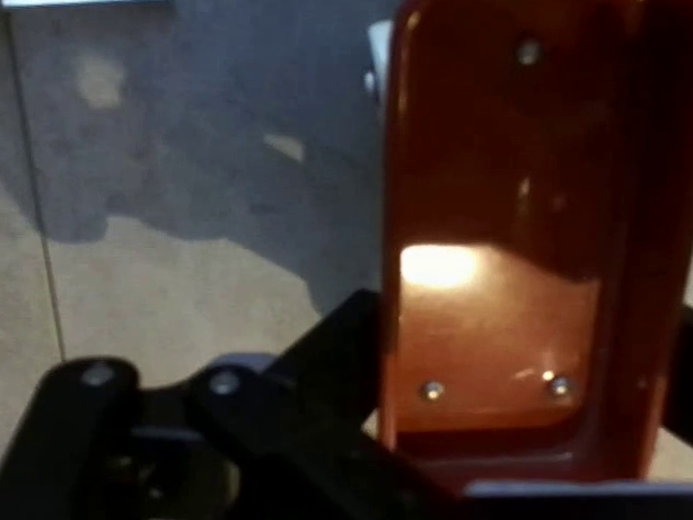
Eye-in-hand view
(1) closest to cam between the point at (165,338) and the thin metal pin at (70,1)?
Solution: Comparing how far the point at (165,338) and the thin metal pin at (70,1) are from the camera, the nearer is the thin metal pin at (70,1).
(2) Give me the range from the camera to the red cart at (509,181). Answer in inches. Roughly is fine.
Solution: The depth of the red cart at (509,181) is 5 inches.
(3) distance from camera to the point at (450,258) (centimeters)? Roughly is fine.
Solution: The point at (450,258) lies at roughly 15 centimeters from the camera.
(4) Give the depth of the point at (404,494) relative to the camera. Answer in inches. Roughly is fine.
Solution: The range from the camera to the point at (404,494) is 3 inches.
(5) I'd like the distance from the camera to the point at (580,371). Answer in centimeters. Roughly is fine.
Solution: The range from the camera to the point at (580,371) is 16 centimeters.
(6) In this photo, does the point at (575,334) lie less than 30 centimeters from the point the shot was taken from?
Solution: Yes
